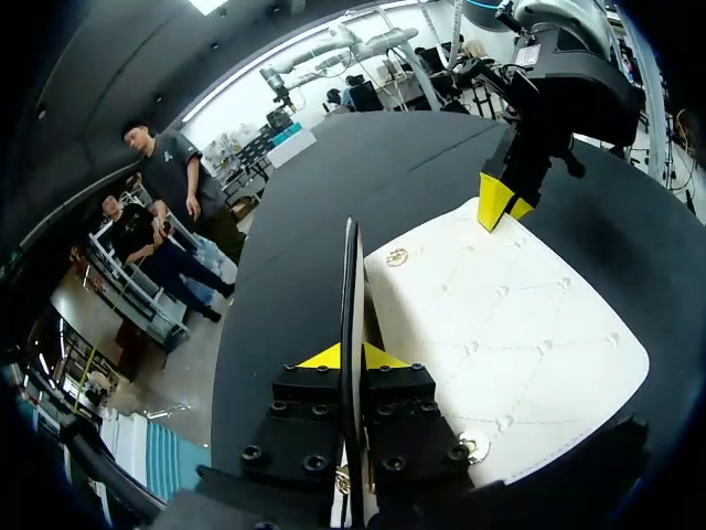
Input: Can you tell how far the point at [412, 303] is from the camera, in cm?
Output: 16.2 cm
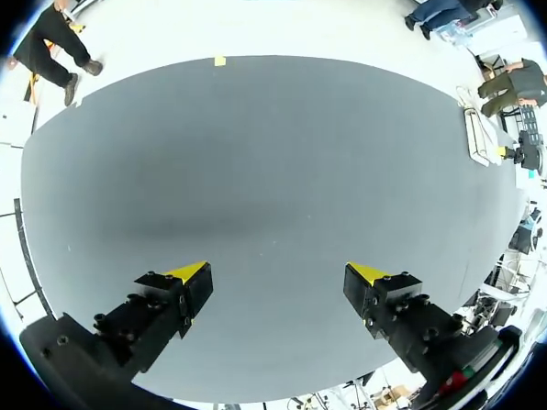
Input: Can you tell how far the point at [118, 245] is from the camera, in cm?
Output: 21.5 cm
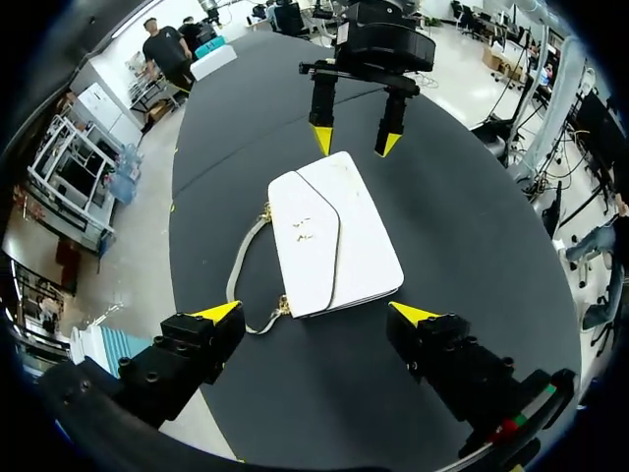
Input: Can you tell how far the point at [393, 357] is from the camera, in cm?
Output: 22.2 cm
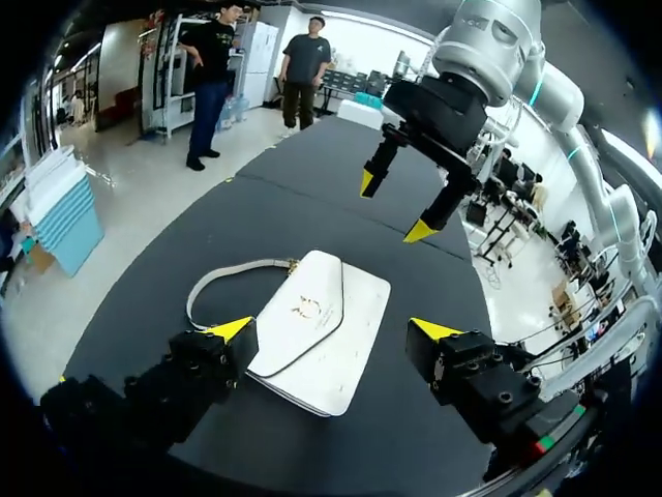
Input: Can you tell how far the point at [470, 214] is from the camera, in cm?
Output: 201.1 cm
